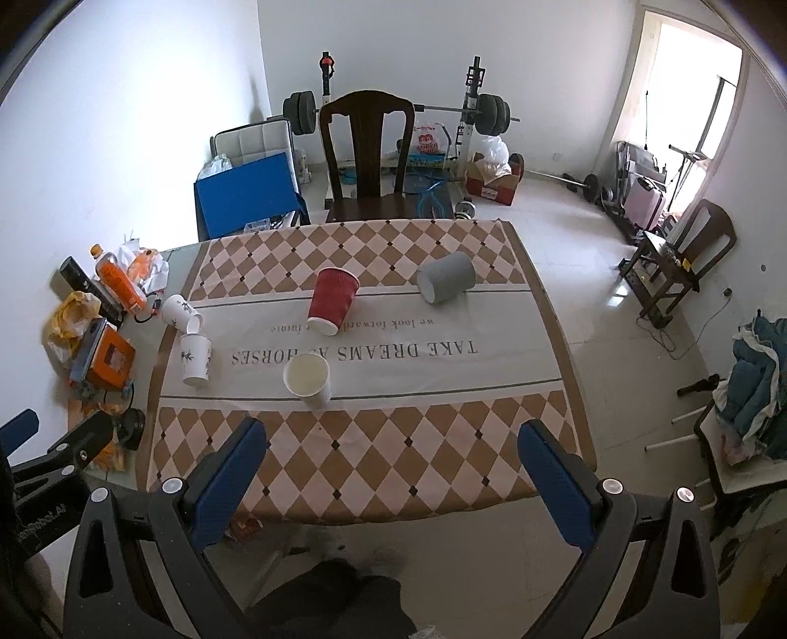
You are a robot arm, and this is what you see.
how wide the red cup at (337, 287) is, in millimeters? About 74mm
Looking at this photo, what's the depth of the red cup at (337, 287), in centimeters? About 55.6cm
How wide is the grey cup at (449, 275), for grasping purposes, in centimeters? About 7.9cm
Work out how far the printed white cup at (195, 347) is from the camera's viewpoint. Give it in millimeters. About 491mm
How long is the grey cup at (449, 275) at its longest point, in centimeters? About 11.9cm
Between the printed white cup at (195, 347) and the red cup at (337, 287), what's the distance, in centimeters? About 30.2cm
